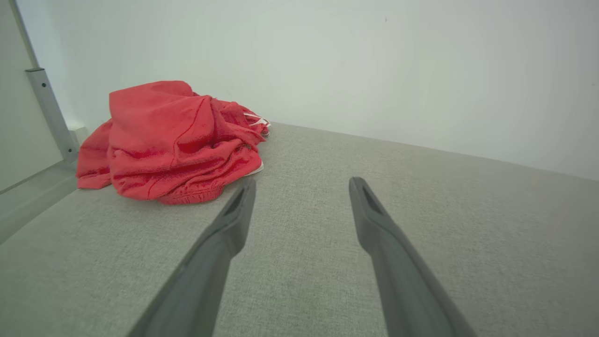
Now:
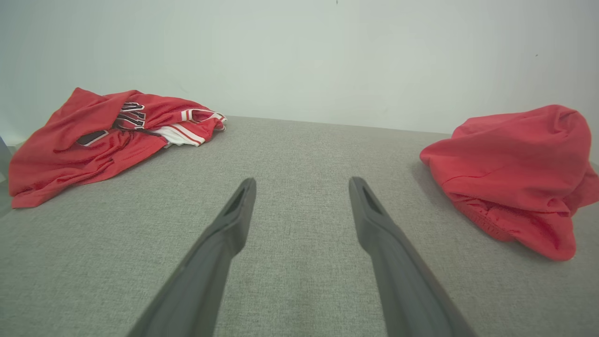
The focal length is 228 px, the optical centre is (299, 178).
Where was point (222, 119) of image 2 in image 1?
[267, 124]
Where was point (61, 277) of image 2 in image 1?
[121, 257]
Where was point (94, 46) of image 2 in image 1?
[154, 46]
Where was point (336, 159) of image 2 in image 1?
[377, 174]
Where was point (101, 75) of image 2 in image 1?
[158, 73]
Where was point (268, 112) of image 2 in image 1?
[306, 120]
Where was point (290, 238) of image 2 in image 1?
[331, 247]
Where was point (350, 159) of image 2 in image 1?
[391, 176]
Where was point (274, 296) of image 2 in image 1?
[314, 302]
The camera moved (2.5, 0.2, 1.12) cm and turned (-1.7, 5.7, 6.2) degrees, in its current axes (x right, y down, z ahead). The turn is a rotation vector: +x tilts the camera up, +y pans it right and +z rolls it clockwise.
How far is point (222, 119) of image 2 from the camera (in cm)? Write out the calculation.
In image 1: (267, 124)
Lens distortion: small
Without the rotation = (267, 124) rotated by (1.7, -5.7, -6.2) degrees = (237, 121)
Disparity in x = 237 − 222 = 15 px
Pixels from centre = 237 − 299 = -62 px
Depth = (focal length × move right − pixels from centre × move ahead) / disparity = (228 × 2.5 − (-62) × 1.12) / 15 = (570 − (-69.44)) / 15 = 639.44 / 15 = 42.6 cm
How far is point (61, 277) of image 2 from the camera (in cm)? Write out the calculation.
In image 1: (121, 257)
Lens distortion: too large to triangulate
Depth ≈ 18.4 cm
